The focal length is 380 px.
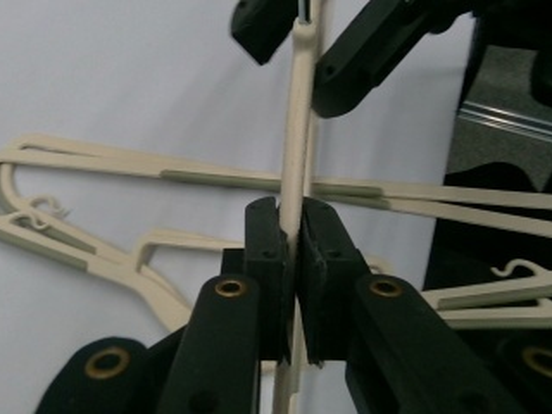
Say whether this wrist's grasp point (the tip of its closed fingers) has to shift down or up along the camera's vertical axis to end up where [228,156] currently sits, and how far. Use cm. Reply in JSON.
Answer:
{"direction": "up", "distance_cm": 4.5}

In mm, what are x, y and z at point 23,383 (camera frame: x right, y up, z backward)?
(-134, -94, -187)

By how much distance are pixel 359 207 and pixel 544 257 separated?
116 mm

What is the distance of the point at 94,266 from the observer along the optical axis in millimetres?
216

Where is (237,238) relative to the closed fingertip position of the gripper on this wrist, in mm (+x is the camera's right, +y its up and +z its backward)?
(-26, -13, -124)

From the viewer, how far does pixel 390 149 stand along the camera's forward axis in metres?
0.28

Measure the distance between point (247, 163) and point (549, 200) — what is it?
20.6cm

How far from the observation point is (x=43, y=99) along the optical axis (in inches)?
11.78

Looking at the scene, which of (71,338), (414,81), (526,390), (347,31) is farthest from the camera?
(414,81)

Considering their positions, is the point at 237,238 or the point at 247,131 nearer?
the point at 237,238

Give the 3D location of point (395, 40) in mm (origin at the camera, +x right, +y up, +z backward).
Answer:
(34, 47, -108)

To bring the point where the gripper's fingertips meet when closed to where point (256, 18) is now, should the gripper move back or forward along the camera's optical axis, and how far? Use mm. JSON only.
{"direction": "forward", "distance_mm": 20}

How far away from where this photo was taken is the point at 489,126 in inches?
46.33

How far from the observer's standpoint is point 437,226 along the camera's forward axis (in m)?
0.25

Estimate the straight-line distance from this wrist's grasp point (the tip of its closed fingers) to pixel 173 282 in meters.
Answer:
0.13

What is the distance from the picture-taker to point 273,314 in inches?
3.02

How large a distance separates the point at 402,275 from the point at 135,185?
0.19m

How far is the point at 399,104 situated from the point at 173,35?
0.712 feet

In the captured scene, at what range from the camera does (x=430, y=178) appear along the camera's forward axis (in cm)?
27.0

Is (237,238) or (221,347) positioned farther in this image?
(237,238)

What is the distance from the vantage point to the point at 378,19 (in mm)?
99

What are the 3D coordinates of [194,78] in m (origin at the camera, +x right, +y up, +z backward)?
(-0.071, 0.111, -0.319)

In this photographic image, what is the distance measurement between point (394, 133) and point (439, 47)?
0.396 feet

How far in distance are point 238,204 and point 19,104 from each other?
21.1cm

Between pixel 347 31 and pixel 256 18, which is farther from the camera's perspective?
pixel 256 18

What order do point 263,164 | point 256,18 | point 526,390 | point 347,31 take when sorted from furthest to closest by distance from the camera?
point 263,164 → point 256,18 → point 347,31 → point 526,390

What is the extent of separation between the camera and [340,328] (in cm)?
7.4
